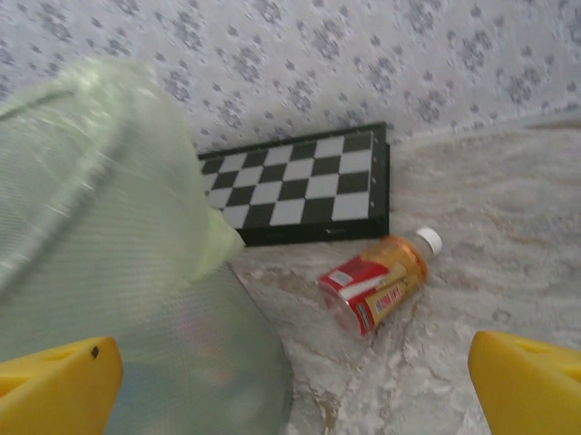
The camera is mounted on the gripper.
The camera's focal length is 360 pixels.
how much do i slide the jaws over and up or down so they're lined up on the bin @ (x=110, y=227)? 0.068 meters to the left and 0.013 meters up in the tool frame.
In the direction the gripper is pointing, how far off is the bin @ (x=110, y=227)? Still 0.048 meters.
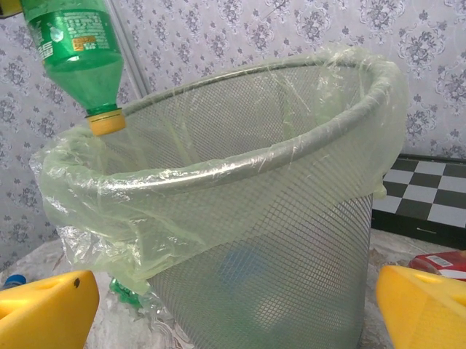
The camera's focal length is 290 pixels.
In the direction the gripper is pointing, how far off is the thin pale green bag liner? Still 0.053 meters.
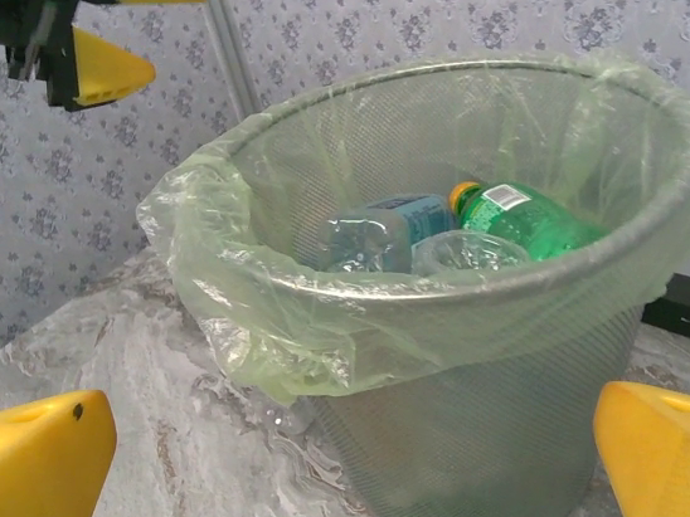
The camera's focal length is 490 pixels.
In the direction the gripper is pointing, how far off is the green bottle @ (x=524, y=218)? Still 0.186 meters.
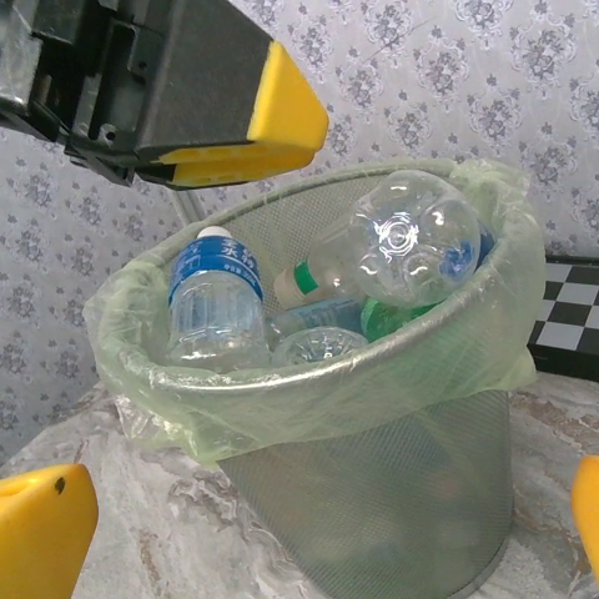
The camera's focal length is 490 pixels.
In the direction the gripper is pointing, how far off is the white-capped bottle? Still 0.195 meters.
